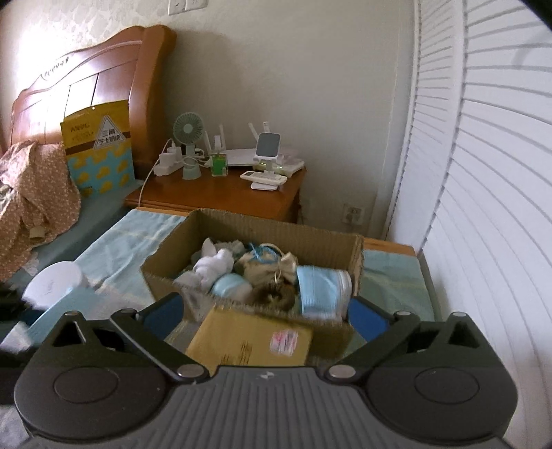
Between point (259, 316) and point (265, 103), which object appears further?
point (265, 103)

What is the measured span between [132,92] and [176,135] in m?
0.276

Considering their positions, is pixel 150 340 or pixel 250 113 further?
pixel 250 113

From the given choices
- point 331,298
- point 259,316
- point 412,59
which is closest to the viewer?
point 259,316

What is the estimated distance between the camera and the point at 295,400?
1.84 inches

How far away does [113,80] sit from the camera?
2.445ft

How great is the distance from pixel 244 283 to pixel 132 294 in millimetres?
164

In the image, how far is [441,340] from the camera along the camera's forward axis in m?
0.062

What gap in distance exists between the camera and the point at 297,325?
0.206 meters

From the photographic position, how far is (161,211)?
48.8 cm

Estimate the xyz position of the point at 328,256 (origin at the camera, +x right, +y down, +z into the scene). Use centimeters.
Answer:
(7.8, 2.3, 31.9)

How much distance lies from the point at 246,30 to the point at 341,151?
0.552 meters

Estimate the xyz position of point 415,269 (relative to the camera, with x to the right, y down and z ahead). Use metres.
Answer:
(0.227, 0.048, 0.345)

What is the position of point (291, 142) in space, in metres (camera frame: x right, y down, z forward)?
(0.086, -0.336, 0.864)

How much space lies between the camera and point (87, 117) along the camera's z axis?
605mm

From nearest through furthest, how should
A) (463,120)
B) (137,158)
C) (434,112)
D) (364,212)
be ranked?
(463,120), (434,112), (137,158), (364,212)

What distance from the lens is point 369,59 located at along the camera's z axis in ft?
2.072

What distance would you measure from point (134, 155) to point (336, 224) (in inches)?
31.83

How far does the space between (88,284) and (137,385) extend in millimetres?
270

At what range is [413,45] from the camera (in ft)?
1.733

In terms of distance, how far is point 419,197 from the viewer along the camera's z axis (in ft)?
1.775

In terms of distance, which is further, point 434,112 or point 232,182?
point 232,182

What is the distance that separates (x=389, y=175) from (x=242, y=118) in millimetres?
560
